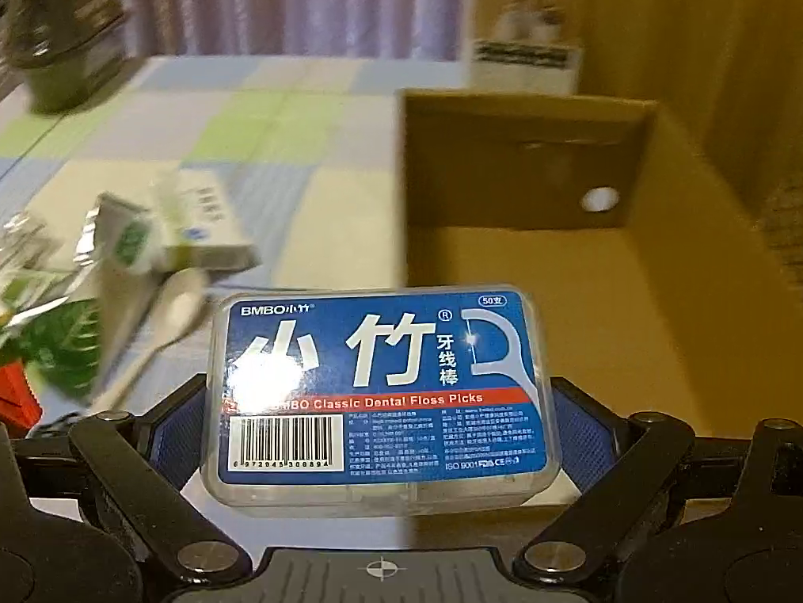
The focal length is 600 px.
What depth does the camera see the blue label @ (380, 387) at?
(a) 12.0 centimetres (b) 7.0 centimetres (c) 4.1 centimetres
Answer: (a)
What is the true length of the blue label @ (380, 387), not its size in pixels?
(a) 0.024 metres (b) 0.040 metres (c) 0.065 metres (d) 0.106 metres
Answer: (c)
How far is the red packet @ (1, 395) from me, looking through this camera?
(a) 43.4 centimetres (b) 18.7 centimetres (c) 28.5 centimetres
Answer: (b)
